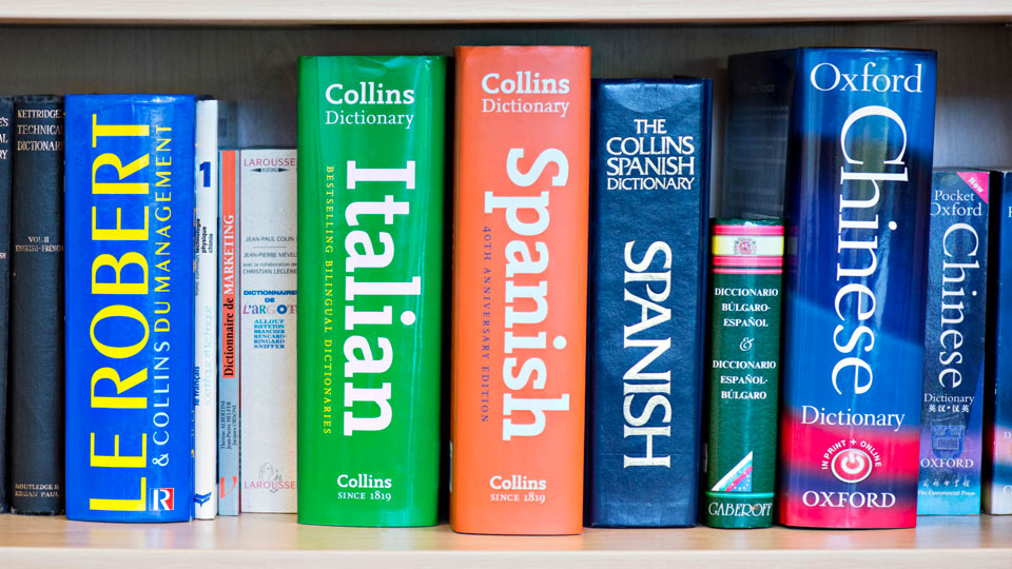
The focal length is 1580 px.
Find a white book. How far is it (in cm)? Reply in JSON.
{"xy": [206, 312], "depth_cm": 88.9}
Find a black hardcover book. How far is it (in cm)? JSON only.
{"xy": [37, 308], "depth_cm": 89.0}
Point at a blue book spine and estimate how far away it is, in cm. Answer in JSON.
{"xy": [843, 268], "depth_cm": 87.0}
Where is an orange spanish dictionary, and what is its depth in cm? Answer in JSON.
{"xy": [522, 291], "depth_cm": 86.1}
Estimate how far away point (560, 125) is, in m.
0.855
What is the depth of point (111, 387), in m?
0.876
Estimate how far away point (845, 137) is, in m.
0.866
